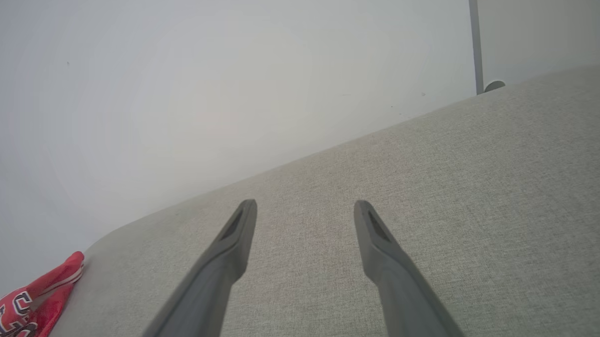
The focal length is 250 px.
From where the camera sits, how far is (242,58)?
0.506 meters

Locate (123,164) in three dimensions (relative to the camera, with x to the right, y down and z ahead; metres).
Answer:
(-0.484, -0.010, 0.680)

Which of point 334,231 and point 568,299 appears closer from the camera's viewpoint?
point 568,299

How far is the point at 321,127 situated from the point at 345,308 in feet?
1.405

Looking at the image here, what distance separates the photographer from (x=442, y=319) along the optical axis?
0.201 feet

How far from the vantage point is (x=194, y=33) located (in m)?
0.488

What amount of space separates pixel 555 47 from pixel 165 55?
0.820 metres

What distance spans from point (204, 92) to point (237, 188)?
251mm

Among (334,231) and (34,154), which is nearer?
(334,231)

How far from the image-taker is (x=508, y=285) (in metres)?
0.157

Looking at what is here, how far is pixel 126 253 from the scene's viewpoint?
45.2 cm

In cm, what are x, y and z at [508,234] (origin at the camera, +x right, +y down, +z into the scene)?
(15.3, 4.9, 18.0)

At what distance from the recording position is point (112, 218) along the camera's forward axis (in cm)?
80.3

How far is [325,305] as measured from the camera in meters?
0.200

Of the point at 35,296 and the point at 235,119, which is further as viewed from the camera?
the point at 235,119

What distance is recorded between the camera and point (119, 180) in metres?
0.712

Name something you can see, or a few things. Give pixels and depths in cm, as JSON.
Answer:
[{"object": "garment", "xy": [27, 305], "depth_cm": 35.1}]

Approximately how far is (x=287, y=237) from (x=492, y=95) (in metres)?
0.332
